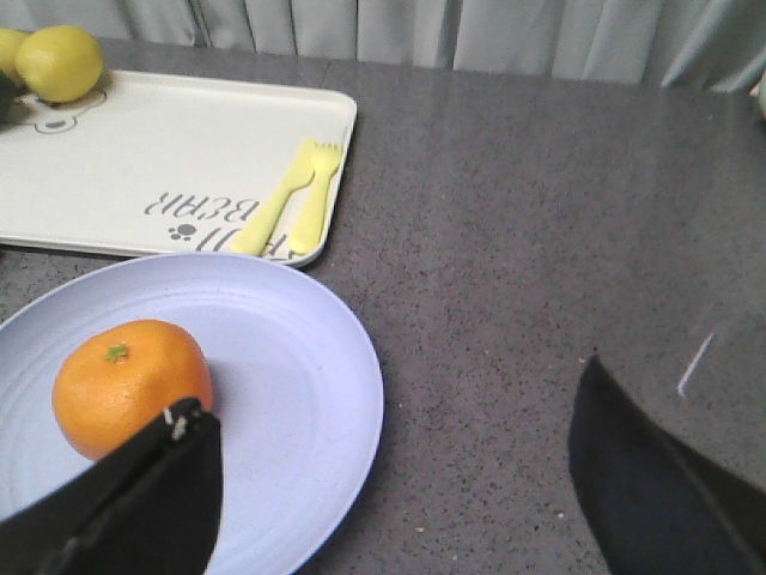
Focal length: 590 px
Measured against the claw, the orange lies left.
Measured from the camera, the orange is 279 millimetres away.
